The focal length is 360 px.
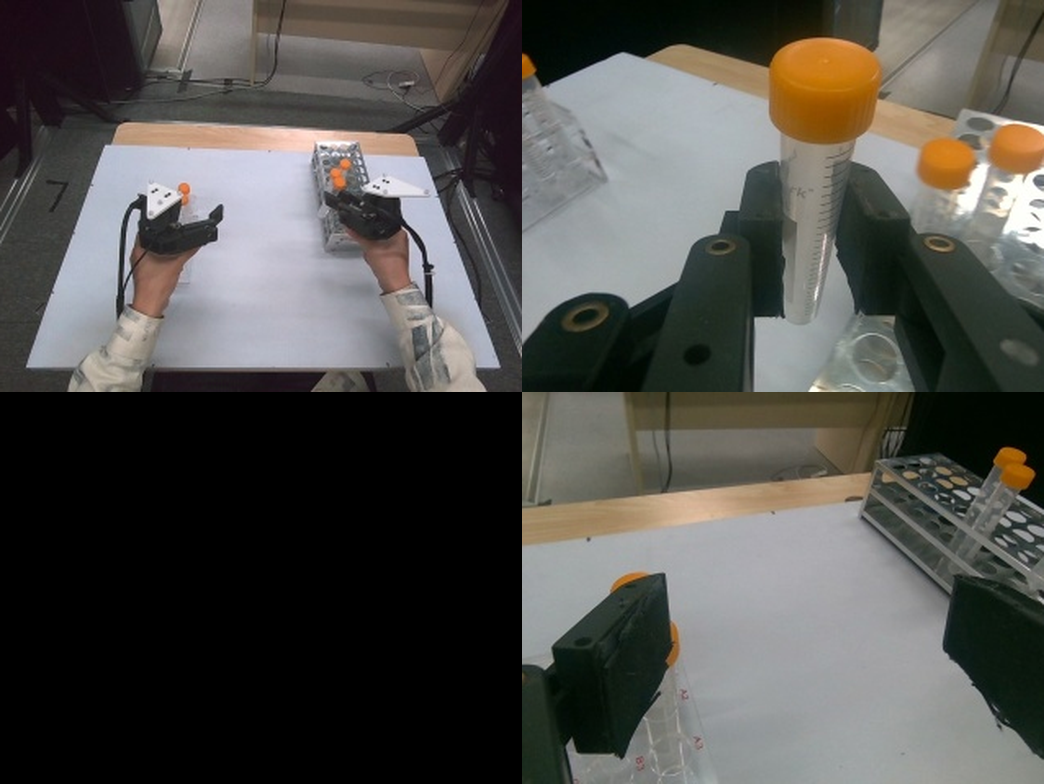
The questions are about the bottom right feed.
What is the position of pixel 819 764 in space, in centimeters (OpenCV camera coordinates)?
(2.3, 11.0, 22.0)

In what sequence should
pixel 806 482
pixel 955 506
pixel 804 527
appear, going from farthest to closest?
pixel 806 482, pixel 804 527, pixel 955 506

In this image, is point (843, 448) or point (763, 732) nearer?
point (763, 732)

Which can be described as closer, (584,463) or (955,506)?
(955,506)

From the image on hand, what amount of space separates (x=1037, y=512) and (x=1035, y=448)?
2.983 feet

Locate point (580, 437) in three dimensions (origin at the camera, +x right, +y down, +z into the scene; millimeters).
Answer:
(-1183, -879, 2009)

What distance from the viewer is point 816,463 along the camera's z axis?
2159mm

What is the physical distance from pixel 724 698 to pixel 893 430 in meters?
1.71

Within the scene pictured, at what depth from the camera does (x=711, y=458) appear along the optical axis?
2013mm

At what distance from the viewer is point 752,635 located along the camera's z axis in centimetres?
28.4

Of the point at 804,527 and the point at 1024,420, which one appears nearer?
the point at 804,527

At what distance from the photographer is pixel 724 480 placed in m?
1.85

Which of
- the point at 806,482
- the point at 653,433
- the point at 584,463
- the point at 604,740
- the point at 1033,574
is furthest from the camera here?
the point at 584,463

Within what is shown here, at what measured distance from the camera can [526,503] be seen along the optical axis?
148.1 centimetres

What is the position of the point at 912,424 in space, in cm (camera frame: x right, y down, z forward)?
(49.9, -63.3, 137.7)

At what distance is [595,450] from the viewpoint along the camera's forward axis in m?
1.93

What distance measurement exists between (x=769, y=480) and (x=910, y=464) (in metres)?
1.60

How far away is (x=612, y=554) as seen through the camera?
0.33 metres

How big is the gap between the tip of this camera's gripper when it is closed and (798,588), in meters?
0.22

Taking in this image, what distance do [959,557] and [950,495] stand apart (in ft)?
0.22

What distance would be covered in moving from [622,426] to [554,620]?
2323mm

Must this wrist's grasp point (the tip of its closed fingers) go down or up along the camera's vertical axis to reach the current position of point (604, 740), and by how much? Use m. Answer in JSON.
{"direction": "down", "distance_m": 0.027}

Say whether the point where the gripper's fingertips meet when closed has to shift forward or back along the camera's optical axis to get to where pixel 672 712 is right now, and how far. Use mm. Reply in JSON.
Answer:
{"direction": "forward", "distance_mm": 47}

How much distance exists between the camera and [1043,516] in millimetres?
341

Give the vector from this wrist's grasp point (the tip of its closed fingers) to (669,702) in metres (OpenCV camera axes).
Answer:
(-0.059, 0.051, 0.050)

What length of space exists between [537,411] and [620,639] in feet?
9.30

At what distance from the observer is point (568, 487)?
1.62 meters
